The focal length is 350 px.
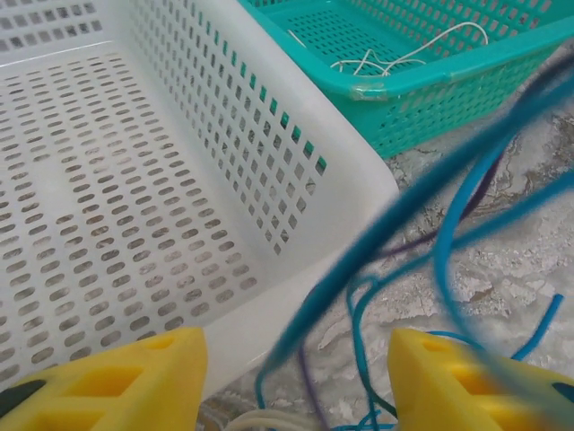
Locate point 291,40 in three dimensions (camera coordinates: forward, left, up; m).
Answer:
(0.197, 0.000, 0.099)

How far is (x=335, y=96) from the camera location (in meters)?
0.184

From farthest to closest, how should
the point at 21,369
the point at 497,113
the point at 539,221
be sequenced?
1. the point at 497,113
2. the point at 539,221
3. the point at 21,369

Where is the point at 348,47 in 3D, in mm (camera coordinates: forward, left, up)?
(405, -66, 195)

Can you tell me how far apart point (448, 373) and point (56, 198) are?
0.864ft

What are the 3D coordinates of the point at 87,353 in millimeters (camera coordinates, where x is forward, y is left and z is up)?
(184, 108, -72)

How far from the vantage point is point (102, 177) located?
0.766ft

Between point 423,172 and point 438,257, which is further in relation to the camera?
point 423,172

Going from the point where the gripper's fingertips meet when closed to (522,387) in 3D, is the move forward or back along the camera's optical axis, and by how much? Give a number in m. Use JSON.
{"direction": "back", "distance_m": 0.031}

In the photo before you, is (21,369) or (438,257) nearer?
(21,369)

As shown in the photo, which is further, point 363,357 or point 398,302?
point 398,302

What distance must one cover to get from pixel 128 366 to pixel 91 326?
5.83 inches

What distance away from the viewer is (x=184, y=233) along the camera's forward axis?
223mm

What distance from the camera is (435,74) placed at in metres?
0.181

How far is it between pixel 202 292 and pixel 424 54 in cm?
35.0

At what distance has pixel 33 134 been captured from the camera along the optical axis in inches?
10.35

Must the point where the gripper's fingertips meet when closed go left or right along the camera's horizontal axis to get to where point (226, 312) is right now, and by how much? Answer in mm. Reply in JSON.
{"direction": "left", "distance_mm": 38}

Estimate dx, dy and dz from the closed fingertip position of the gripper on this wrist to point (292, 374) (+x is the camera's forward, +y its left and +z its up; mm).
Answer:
(95, 1, -50)

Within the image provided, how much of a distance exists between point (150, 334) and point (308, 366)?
0.290ft

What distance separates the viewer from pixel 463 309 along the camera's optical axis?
213 millimetres

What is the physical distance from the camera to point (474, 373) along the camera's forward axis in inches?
2.77

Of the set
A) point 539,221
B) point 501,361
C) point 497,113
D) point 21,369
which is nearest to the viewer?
point 501,361

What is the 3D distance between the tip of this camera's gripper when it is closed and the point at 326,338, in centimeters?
11.4

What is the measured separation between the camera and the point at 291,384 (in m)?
0.185

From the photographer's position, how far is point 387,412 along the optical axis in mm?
178

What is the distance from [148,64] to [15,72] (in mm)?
107

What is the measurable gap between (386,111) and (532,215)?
0.488 ft
